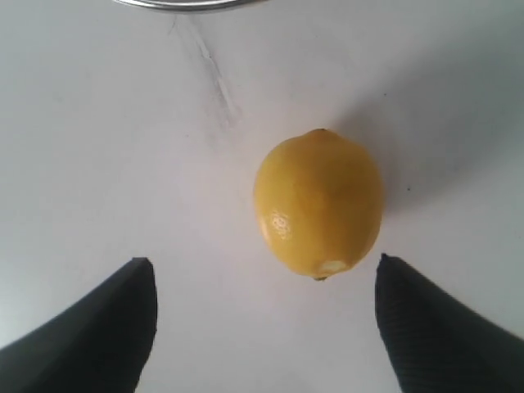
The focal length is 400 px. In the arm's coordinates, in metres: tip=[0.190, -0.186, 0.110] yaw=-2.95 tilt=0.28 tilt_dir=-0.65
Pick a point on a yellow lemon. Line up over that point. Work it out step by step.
Yellow lemon: pixel (318, 203)
Going straight down, the gripper lands at: (285, 239)
Error right in the picture ≈ 0.013 m
Error up in the picture ≈ 0.017 m
Picture right, in the arm's axes = (cos(yaw), sin(yaw)) = (cos(-2.95), sin(-2.95)) = (-0.982, -0.190)
Picture up, in the arm's axes = (-sin(yaw), cos(yaw)) = (0.190, -0.982)
Move = error right × picture right + error up × picture up = 0.013 × (-0.982, -0.190) + 0.017 × (0.190, -0.982) = (-0.010, -0.019) m
Target = tip + move = (0.190, -0.186) + (-0.010, -0.019) = (0.180, -0.205) m
Distance to move = √((-0.010)² + (-0.019)²) = 0.021 m
Lined up before the move (within 0.02 m)? 0.021 ≥ 0.02, so no
